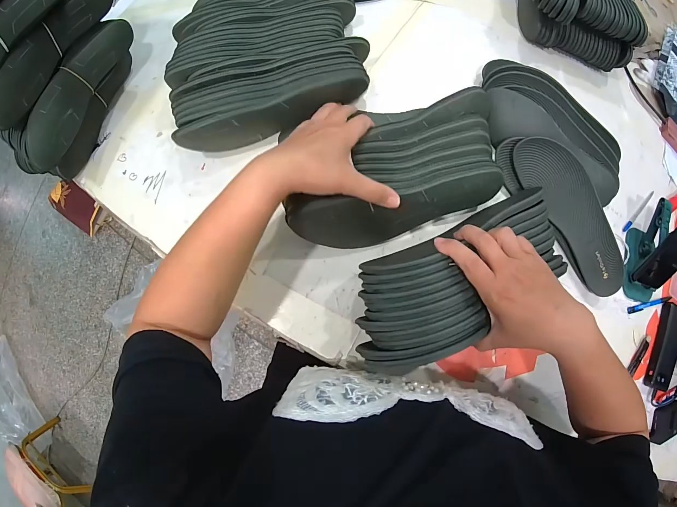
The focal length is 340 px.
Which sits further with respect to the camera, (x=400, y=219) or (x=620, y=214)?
(x=620, y=214)

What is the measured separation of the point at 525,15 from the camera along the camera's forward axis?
0.441 metres

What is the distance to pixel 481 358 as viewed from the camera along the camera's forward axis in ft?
1.256

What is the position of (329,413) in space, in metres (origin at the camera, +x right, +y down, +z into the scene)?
(-0.009, 0.134, 0.256)

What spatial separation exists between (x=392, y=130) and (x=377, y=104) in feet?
0.370

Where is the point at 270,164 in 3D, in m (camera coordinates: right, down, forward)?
(-0.061, -0.078, 0.285)

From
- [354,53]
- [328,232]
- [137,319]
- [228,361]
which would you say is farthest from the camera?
[228,361]

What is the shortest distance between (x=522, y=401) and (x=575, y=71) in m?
0.605

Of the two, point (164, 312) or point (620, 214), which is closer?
point (164, 312)

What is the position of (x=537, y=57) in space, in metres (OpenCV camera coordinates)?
(0.367, -0.365, 0.462)

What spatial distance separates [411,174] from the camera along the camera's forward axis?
0.348 meters

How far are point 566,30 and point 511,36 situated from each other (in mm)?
113

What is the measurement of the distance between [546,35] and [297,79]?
46.8 centimetres

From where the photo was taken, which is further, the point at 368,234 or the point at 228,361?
the point at 228,361

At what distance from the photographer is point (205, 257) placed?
273mm

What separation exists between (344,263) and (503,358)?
0.244 meters

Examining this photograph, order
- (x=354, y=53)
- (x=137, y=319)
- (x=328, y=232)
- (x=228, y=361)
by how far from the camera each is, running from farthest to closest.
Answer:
1. (x=228, y=361)
2. (x=354, y=53)
3. (x=328, y=232)
4. (x=137, y=319)

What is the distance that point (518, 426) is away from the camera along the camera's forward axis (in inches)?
9.85

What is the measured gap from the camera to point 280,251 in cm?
41.3

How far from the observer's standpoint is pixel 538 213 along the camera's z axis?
13.79 inches

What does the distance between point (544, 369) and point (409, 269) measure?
267mm

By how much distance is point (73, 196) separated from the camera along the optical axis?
1.155 m

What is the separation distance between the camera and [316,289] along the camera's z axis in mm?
407
